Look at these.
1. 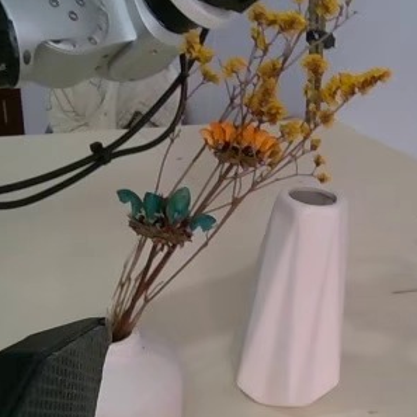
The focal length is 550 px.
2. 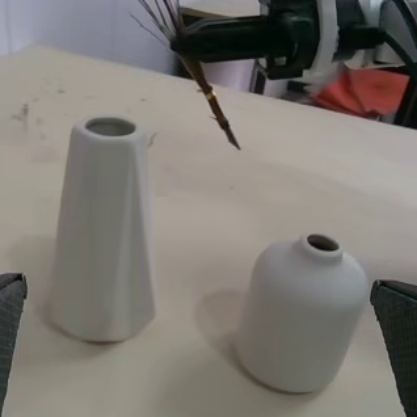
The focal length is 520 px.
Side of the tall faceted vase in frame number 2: left.
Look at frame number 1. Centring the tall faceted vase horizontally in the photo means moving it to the left.
